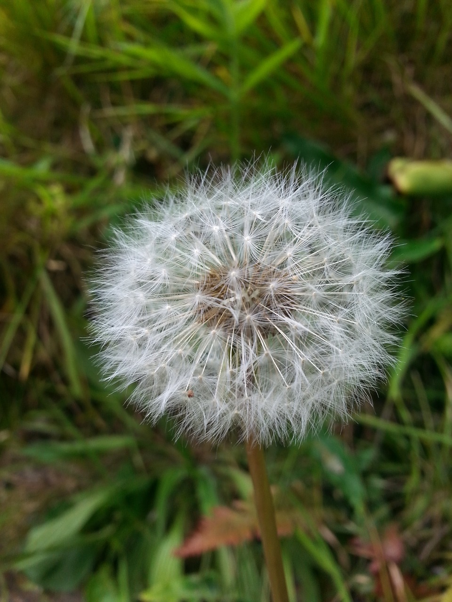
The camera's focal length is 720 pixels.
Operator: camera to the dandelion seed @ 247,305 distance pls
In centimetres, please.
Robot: 11.1
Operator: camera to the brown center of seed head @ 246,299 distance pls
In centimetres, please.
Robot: 11.1
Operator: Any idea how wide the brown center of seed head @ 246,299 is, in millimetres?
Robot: 15
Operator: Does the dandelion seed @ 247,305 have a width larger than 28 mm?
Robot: Yep
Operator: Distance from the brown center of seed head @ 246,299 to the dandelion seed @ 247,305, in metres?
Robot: 0.001
